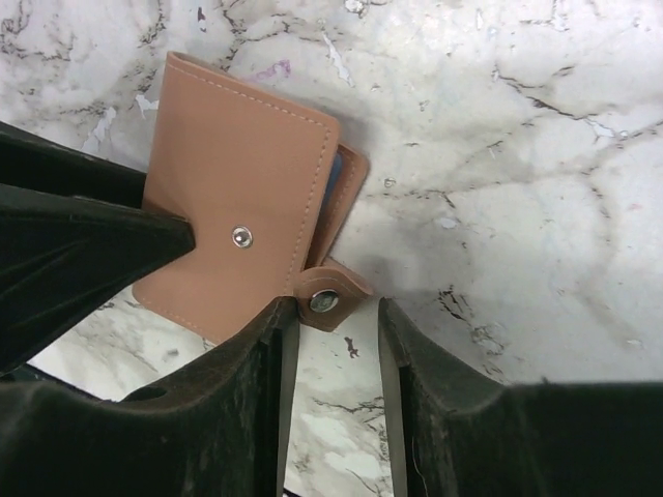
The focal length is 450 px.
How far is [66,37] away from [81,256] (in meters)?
0.111

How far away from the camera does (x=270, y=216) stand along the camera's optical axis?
0.159 m

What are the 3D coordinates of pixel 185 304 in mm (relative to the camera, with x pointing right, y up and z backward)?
(-60, -23, -188)

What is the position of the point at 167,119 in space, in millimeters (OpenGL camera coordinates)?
(-59, 47, -165)

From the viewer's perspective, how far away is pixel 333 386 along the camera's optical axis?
188 millimetres

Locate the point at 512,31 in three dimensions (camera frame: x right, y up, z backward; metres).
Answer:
(0.050, 0.060, -0.121)

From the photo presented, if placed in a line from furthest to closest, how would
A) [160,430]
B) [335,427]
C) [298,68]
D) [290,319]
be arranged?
[335,427], [298,68], [290,319], [160,430]

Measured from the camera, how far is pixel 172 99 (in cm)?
16.2

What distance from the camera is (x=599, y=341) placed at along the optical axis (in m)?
0.134

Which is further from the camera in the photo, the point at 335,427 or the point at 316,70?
the point at 335,427

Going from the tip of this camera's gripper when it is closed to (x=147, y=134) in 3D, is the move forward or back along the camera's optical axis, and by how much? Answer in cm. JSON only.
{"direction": "forward", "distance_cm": 4.4}

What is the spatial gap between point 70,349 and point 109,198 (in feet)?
0.466

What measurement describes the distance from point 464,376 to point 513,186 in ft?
0.239

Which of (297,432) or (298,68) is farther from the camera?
(297,432)

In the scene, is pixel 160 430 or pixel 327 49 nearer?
pixel 160 430

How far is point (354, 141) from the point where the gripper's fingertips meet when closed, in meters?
0.056

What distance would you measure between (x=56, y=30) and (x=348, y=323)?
178 mm

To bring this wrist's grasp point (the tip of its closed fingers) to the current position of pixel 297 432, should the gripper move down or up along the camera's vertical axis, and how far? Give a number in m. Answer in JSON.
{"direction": "down", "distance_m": 0.065}

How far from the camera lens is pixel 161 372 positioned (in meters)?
0.240

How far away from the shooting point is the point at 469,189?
0.454 feet

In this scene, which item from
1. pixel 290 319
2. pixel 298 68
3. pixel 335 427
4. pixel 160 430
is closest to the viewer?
pixel 160 430

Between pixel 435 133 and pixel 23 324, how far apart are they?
14.4 cm

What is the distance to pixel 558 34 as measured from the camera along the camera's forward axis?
0.116 meters

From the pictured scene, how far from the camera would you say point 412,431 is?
6.5 centimetres

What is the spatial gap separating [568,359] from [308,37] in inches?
5.29

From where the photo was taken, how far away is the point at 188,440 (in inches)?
2.10

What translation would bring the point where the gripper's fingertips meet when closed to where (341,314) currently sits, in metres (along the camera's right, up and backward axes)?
(0.002, -0.003, -0.005)
